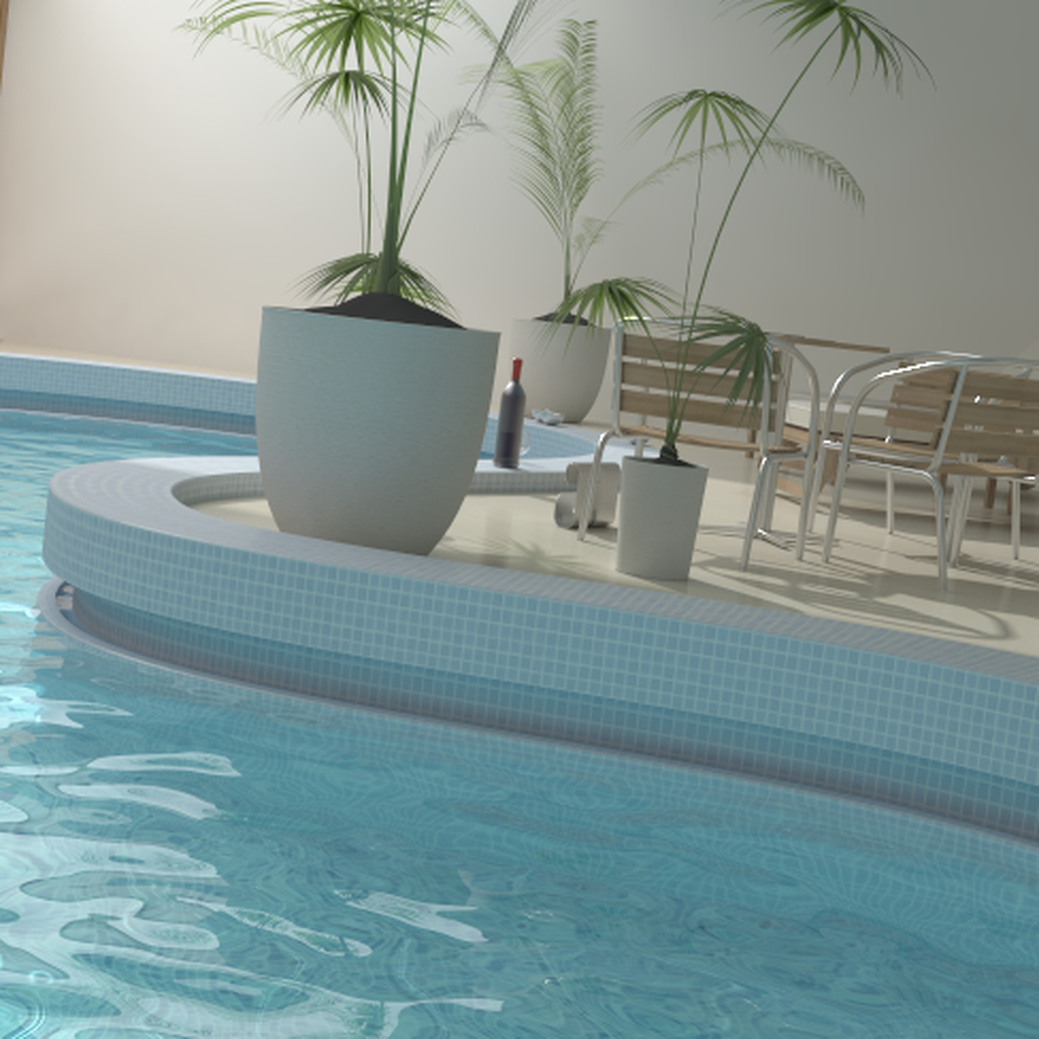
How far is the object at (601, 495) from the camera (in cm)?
646.0
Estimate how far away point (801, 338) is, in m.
6.569
